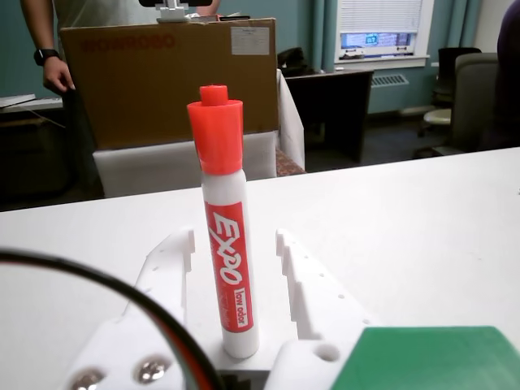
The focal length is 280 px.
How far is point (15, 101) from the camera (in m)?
2.192
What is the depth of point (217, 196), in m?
0.094
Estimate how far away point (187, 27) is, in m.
0.520
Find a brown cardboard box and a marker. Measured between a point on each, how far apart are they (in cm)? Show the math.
Brown cardboard box: at (138, 75), depth ≈ 53.3 cm
Marker: at (215, 117), depth ≈ 8.0 cm
Difference in the image plane ≈ 30.0 cm
Depth difference = 53.3 - 8.0 = 45.3 cm
Total distance = √(difference in the image plane² + depth difference²) = √(30.0² + 45.3²) = 54.3 cm
